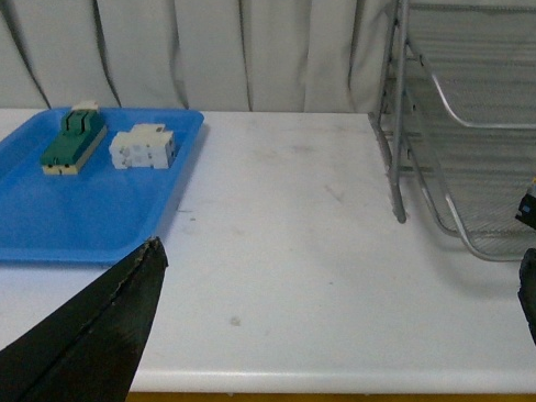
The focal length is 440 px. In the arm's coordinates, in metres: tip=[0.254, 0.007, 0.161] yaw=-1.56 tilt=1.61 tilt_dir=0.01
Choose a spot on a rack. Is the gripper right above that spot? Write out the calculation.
Rack: pixel (398, 101)
Where the gripper would land: below the image
Offset right in the image ≈ 0.114 m
Offset up in the image ≈ 0.404 m
Image right, in the arm's axes = (cos(yaw), sin(yaw)) = (cos(-1.56), sin(-1.56)) = (0.011, -1.000)
Image up, in the arm's axes = (-sin(yaw), cos(yaw)) = (1.000, 0.011)
Move = offset right · image right + offset up · image up = 0.114 · (0.011, -1.000) + 0.404 · (1.000, 0.011) = (0.405, -0.110) m
Target = tip + move = (0.254, 0.007) + (0.405, -0.110) = (0.659, -0.103) m
Distance to move = √(0.405² + (-0.110)²) = 0.420 m
Lined up (within 0.02 m)? 0.420 ≥ 0.02, so no
